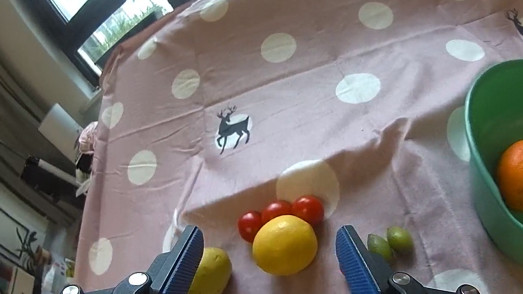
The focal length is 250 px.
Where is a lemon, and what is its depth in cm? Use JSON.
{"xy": [285, 246], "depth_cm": 18.6}
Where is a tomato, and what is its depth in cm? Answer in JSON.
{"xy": [307, 208], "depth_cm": 21.9}
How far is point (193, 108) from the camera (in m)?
0.432
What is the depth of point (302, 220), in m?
0.202
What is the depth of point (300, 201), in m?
0.222
